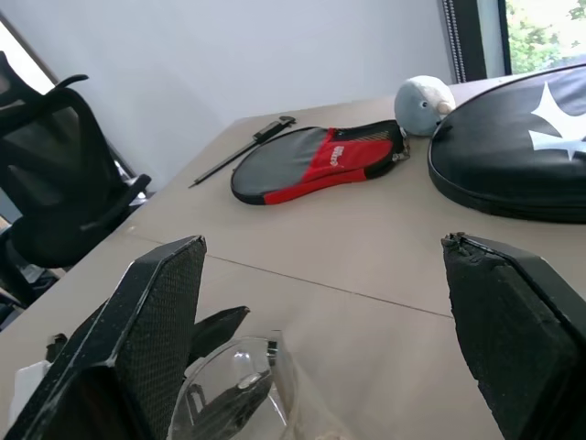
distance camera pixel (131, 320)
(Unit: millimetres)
60 millimetres.

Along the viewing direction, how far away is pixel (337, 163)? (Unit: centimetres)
44.7 centimetres.

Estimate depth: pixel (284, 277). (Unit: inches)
13.5 inches.

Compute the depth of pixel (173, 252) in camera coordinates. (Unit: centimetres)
8.2 centimetres.

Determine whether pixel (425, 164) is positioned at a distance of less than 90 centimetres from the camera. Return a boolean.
True

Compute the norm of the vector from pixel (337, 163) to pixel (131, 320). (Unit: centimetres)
40.5 centimetres.

